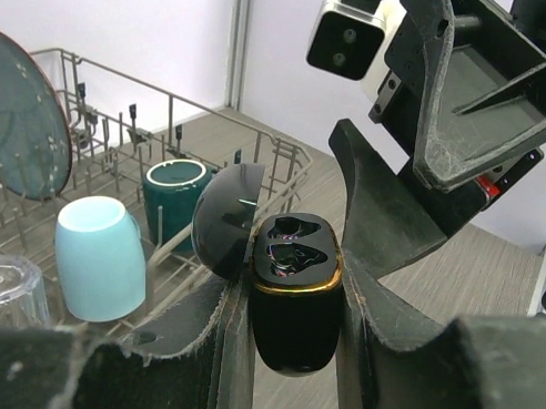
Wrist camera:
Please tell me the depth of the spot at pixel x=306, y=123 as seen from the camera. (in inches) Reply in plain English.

In camera coordinates, the spot at pixel x=306, y=123 has a depth of 36.4 in.

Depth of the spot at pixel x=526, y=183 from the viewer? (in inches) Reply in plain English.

From the lens, the spot at pixel x=526, y=183 is about 27.6 in away.

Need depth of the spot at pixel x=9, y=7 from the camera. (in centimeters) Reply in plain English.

The z-distance from the camera to the spot at pixel x=9, y=7 is 59.7 cm.

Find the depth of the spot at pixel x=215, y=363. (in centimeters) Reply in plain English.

The spot at pixel x=215, y=363 appears at a camera distance of 7.7 cm.

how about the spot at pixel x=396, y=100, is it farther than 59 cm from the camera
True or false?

false

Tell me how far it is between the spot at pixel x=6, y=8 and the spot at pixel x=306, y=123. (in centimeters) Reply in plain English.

The real-world distance between the spot at pixel x=6, y=8 and the spot at pixel x=306, y=123 is approximately 54.3 cm.

